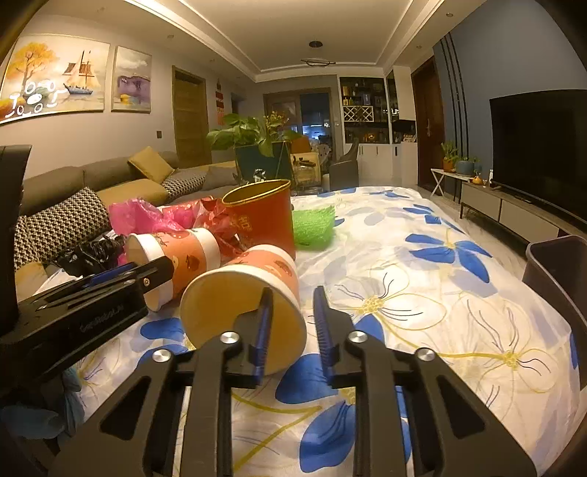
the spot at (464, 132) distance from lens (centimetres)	202.1
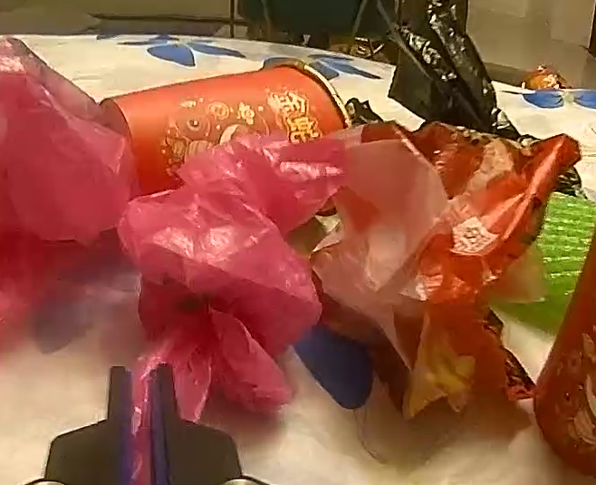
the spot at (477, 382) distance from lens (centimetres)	14.7
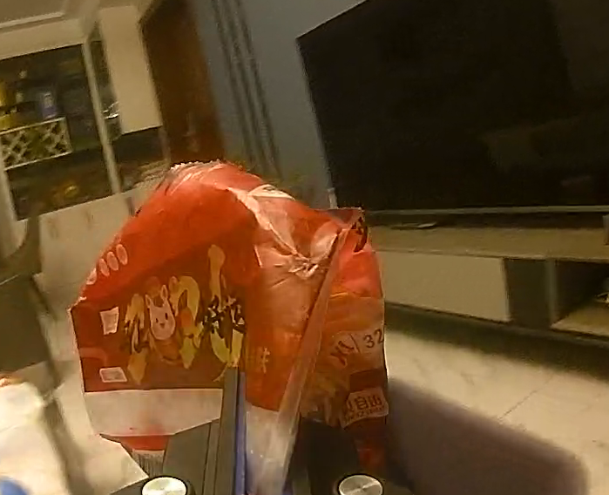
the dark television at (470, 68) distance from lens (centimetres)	159.3
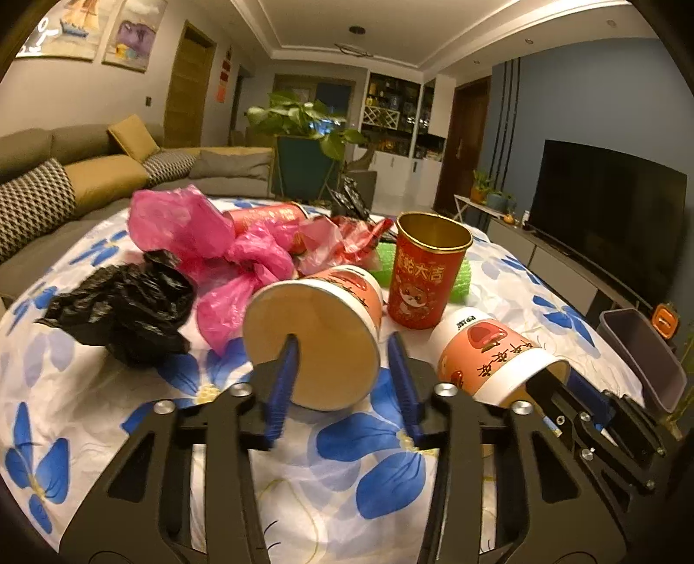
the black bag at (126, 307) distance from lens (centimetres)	9.0
